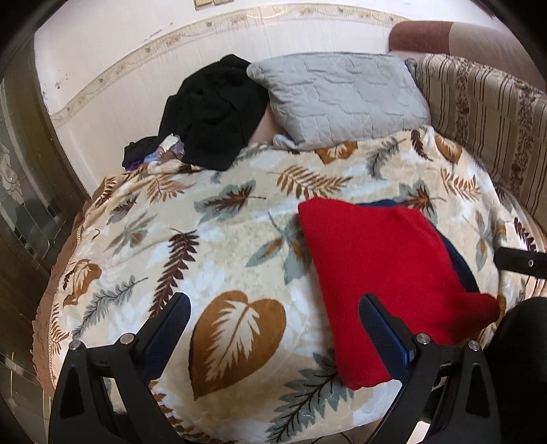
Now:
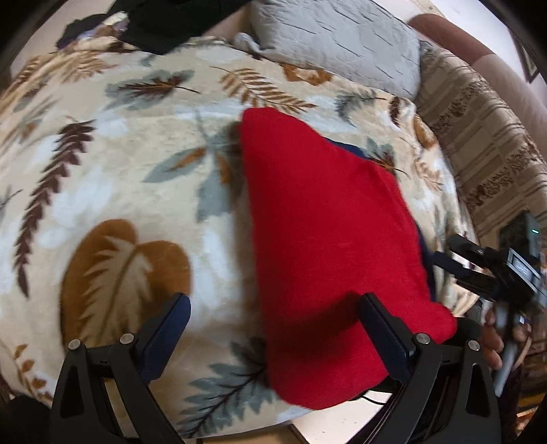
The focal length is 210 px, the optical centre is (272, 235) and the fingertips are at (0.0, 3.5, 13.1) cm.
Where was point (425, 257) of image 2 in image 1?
[456, 261]
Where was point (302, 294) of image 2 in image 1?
[355, 315]
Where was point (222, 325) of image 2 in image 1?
[307, 343]
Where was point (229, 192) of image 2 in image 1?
[303, 263]
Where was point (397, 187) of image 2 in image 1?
[423, 217]
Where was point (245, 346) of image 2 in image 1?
[323, 355]
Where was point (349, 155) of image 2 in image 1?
[377, 210]
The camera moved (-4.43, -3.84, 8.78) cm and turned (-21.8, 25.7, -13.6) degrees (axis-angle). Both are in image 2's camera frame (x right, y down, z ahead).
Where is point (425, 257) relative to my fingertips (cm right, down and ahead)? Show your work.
In image 1: (456, 261)
Lens distortion: too large to triangulate
Estimated depth ≈ 18.9 cm
Right of the camera ≈ 17.2 cm
Down from the camera ≈ 2.5 cm
Offset = (right, down, depth) - fingertips = (17.2, 2.5, 18.9) - (0.0, 3.5, 13.1) = (17.2, -1.0, 5.8) cm
Between the fingers? no
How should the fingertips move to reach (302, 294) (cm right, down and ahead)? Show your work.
In image 1: (355, 315)
Lens distortion: too large to triangulate
Estimated depth ≈ 11.6 cm
Right of the camera = (x - centre x) · depth / focal length = (302 - 272) · 11.6 / 210 = 1.7 cm
Down from the camera = (y - centre y) · depth / focal length = (294 - 235) · 11.6 / 210 = 3.3 cm
Offset = (right, down, depth) - fingertips = (1.7, 3.3, 11.6) - (0.0, 3.5, 13.1) = (1.7, -0.2, -1.5) cm
Between the fingers? yes
